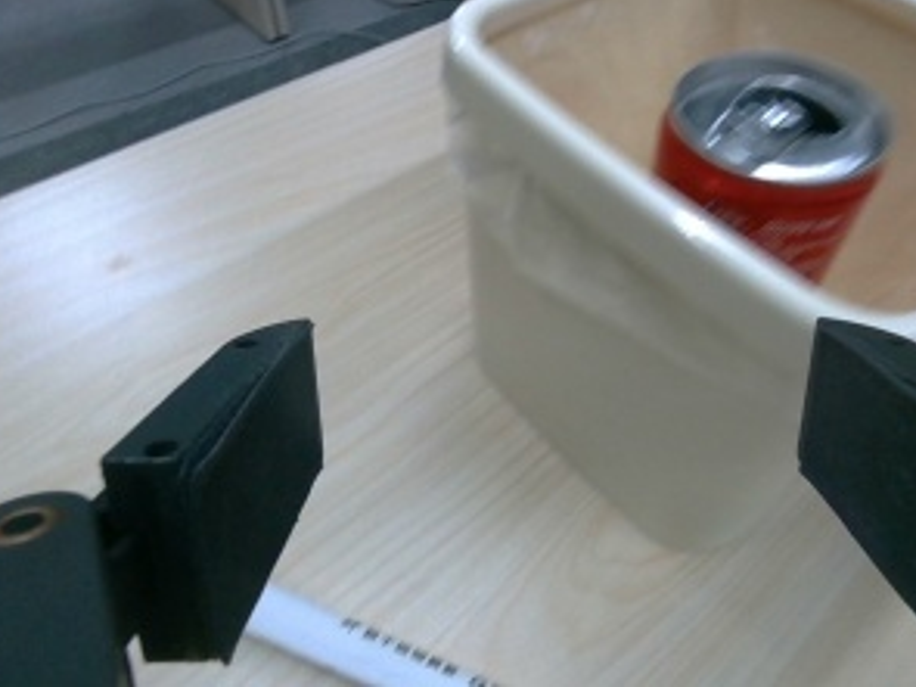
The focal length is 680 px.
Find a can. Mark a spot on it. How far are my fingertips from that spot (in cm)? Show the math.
Where the fingertips would meet: at (569, 359), depth ≈ 11.4 cm
Can: at (774, 132), depth ≈ 16.6 cm
Forward = object depth − fingertip depth = 16.6 − 11.4 = 5.2 cm
Right of the fingertips ≈ 5.5 cm
Down from the fingertips ≈ -5.2 cm
Straight-line distance = √(forward² + right² + down²) = √(5.2² + 5.5² + (-5.2)²) = 9.2 cm
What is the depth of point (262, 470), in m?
0.078
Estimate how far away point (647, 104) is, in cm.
28.7
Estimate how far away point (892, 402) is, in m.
0.078
